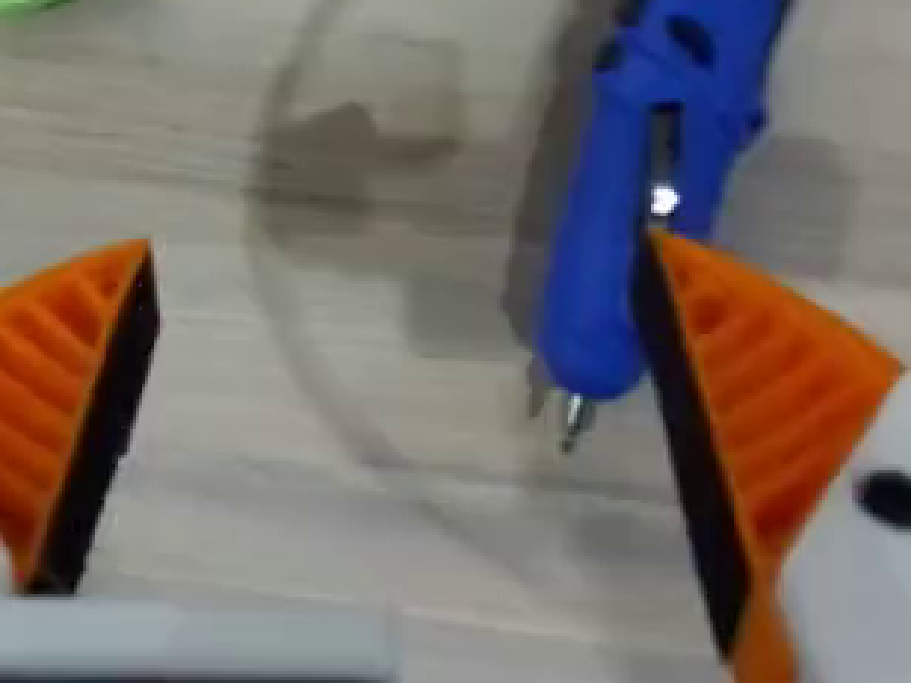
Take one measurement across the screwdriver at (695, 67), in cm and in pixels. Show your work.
Actual span ≈ 4.7 cm
Endpoints: (606, 44), (763, 85)
Span in pixels = √((763 - 606)² + (85 - 44)²) = 162 px
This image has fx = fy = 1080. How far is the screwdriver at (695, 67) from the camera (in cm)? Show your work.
Depth = focal length · actual span / span in pixels = 1080 · 4.7 / 162 = 31.3 cm
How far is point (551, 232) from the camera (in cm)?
36.5
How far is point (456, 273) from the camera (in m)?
0.370
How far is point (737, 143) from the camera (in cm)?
32.2
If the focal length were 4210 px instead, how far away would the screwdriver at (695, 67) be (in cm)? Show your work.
Depth = focal length · actual span / span in pixels = 4210 · 4.7 / 162 = 122.1 cm
